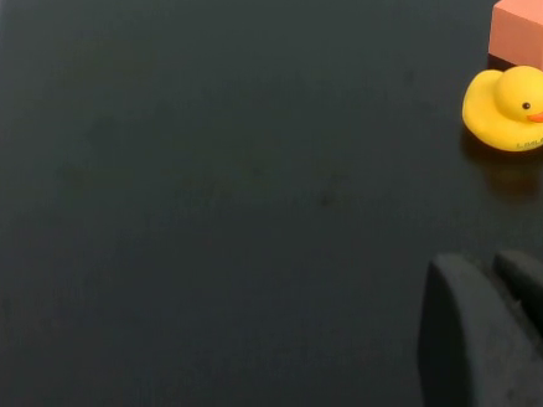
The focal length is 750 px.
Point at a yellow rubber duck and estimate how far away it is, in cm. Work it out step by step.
Pixel: (511, 111)
Endpoints: (509, 70), (509, 149)
Apparent size = 149 - 70 = 79 px
True size ≈ 4.6 cm
Distance from the camera = focal length * true size / apparent size = 750 * 4.6 / 79 = 43.7 cm
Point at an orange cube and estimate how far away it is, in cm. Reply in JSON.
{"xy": [536, 26], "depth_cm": 47.8}
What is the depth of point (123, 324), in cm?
39.3
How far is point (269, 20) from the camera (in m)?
0.598
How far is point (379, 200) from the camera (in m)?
0.430
